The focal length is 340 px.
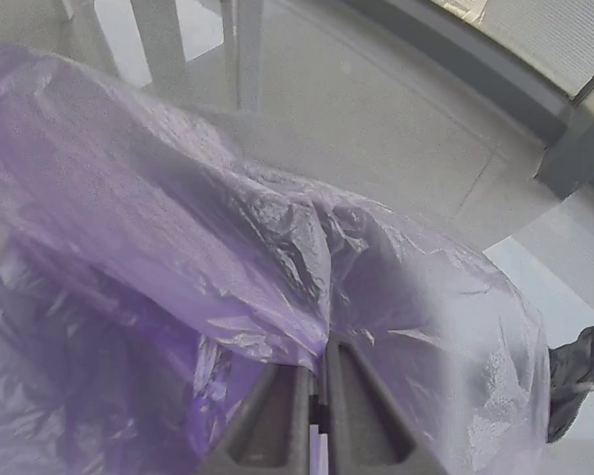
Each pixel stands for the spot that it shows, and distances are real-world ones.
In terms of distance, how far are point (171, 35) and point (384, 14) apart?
1.310 feet

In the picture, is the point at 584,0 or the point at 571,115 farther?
the point at 571,115

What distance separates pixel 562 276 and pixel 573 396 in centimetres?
24.1

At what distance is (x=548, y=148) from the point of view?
0.47m

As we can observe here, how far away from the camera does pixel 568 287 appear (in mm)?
396

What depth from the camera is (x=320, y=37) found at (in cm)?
54.4

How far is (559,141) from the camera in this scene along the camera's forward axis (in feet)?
1.47

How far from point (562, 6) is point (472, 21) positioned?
6.55 inches

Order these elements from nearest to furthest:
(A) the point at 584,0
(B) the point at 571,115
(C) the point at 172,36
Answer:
(A) the point at 584,0 < (B) the point at 571,115 < (C) the point at 172,36

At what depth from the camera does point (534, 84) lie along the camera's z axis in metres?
0.46

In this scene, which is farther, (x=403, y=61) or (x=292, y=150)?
(x=403, y=61)

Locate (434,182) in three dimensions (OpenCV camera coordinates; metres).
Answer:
(0.190, -0.072, 0.444)

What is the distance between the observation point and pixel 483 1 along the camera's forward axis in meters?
0.44

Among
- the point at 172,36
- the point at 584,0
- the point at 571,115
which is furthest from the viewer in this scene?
the point at 172,36

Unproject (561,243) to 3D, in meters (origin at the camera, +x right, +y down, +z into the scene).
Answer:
(0.381, 0.026, 0.419)

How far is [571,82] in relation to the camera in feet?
1.41

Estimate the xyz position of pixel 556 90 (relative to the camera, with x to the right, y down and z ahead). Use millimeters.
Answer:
(452, -233, 453)

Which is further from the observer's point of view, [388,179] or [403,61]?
[403,61]

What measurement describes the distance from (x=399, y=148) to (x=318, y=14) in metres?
0.35

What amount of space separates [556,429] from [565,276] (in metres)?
0.26

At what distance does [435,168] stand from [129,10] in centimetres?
64.8

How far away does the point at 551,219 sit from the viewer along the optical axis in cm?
43.3

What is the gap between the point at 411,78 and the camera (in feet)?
1.71
